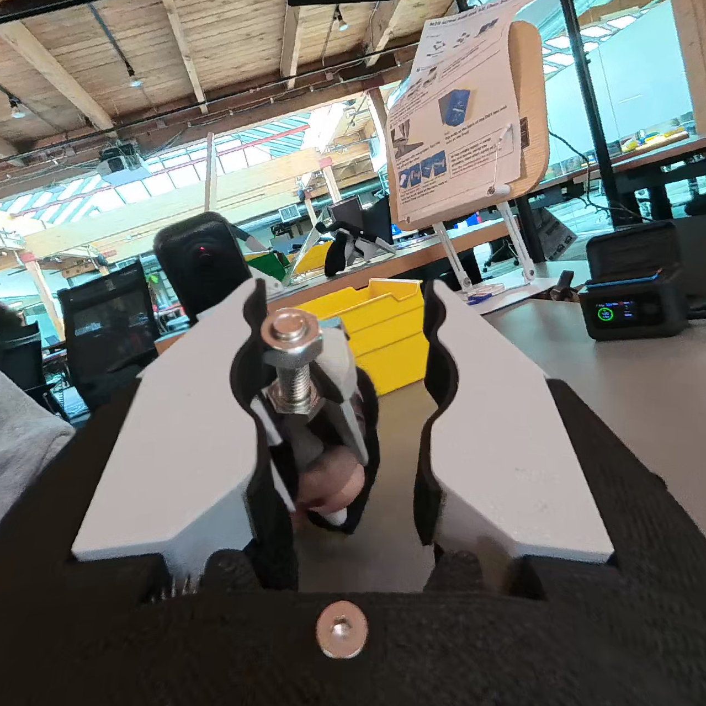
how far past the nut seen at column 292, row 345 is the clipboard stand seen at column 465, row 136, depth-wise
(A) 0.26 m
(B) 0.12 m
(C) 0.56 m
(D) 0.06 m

C

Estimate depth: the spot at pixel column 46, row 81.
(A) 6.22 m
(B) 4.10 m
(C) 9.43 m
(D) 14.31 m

B

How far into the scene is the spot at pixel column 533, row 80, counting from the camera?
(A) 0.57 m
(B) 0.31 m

A

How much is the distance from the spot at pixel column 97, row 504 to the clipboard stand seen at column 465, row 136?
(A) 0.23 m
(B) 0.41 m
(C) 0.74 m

C

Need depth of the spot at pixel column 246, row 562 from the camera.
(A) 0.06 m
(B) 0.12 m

A

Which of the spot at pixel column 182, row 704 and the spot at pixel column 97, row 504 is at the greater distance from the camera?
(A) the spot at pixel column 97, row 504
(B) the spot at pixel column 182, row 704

A

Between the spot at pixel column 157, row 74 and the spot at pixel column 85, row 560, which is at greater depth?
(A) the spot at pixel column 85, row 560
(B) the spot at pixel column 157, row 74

B

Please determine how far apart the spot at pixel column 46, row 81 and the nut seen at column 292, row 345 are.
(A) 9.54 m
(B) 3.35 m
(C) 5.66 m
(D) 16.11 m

C

